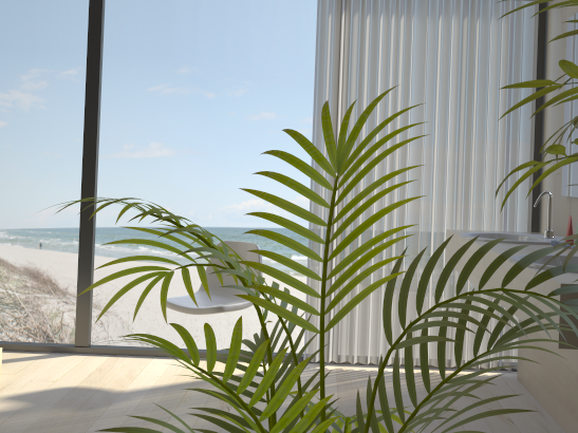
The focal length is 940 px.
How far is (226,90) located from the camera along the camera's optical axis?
605 inches

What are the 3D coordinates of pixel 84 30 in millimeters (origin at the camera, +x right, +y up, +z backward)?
(-3299, 3005, -14983)

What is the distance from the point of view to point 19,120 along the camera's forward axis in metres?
14.8

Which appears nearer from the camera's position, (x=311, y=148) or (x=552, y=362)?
(x=311, y=148)

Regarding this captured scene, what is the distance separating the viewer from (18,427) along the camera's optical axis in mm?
3775

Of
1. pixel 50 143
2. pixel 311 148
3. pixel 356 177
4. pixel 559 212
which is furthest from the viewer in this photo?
pixel 50 143

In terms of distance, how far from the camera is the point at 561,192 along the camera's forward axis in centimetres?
464

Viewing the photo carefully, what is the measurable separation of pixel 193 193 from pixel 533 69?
10.9 m

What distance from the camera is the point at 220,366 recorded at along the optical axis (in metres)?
5.02

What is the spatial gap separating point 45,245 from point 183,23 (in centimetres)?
421

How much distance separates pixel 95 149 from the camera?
5.18 m

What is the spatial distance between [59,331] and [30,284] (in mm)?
888

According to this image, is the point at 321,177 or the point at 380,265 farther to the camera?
the point at 380,265

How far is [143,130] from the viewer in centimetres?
1528

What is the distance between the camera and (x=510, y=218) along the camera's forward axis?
5.01m

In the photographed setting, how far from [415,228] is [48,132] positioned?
1097 centimetres

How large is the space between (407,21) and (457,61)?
345mm

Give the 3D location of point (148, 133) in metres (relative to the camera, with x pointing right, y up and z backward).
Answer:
(-2.29, 1.36, -15.29)

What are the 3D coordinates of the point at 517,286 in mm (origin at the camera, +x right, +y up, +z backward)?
(755, -231, -3094)

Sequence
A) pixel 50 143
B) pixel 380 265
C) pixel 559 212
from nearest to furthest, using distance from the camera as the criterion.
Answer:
pixel 380 265
pixel 559 212
pixel 50 143

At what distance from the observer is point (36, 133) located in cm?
1485

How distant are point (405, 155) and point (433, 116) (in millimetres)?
259

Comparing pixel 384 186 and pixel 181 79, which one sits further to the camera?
pixel 181 79
